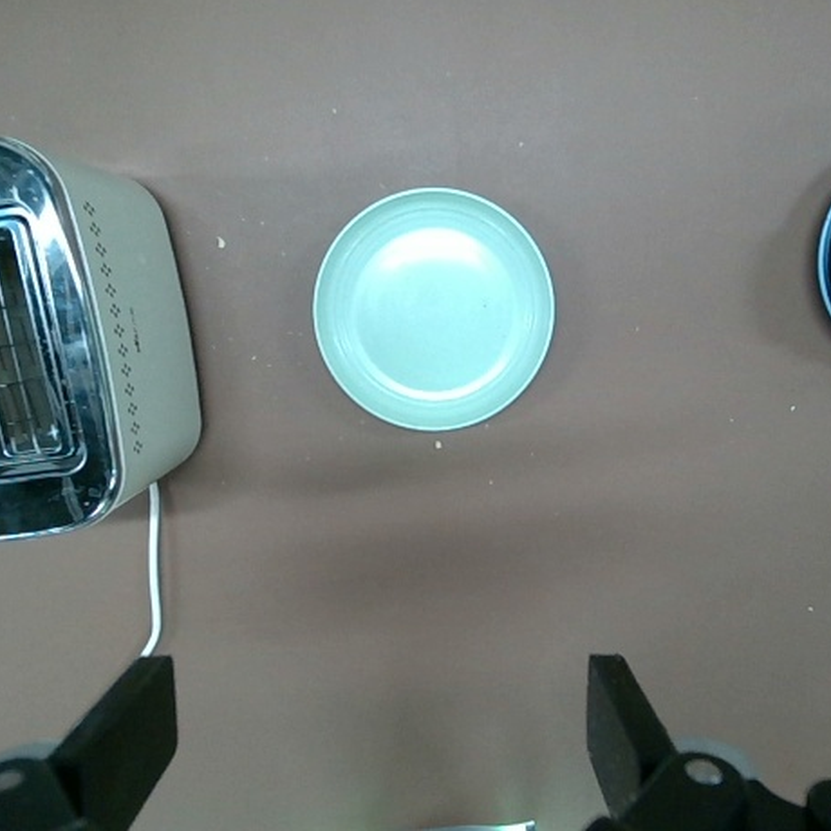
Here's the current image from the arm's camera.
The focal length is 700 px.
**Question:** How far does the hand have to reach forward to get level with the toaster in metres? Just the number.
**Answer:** 0.282

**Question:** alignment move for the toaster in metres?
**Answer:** 0.247 left, then 0.071 up

